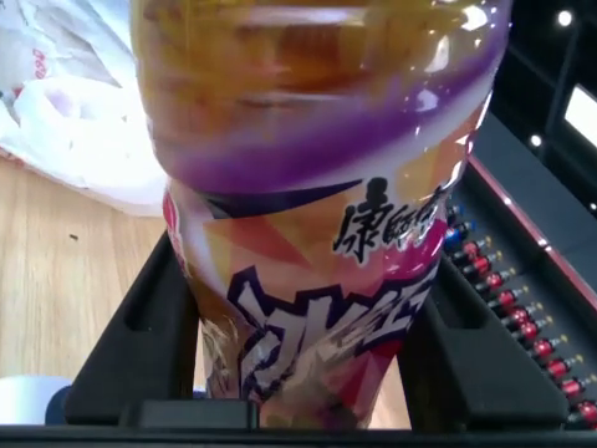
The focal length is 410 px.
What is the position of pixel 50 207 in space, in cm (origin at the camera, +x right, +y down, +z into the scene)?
(-16.6, -1.1, 25.9)

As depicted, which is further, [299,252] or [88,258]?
[88,258]

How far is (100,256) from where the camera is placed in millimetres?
280

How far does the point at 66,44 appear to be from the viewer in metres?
0.408

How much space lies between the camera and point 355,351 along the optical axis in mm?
87

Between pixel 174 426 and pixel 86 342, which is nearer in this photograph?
pixel 174 426

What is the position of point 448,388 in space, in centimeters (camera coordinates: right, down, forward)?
(2.6, 2.9, 7.5)

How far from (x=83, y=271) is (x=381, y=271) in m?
0.238

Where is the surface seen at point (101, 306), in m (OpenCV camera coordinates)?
(-0.127, 0.053, 0.253)

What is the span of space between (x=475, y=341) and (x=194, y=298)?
0.057 metres

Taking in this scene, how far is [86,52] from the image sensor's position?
17.04 inches

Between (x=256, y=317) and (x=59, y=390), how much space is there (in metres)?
0.094

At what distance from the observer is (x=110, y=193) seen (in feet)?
0.836

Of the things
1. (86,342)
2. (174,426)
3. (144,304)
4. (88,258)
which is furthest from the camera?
(88,258)

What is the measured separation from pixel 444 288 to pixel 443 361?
0.84 inches

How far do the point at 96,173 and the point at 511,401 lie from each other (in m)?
0.238

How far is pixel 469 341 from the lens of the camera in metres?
0.080

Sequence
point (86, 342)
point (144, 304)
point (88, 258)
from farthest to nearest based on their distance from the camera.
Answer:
point (88, 258) → point (86, 342) → point (144, 304)

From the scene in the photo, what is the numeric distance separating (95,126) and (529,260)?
2.350 meters

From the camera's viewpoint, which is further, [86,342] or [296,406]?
[86,342]

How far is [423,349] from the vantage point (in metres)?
0.085

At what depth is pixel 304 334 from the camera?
0.081 metres

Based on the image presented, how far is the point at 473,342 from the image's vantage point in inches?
3.12
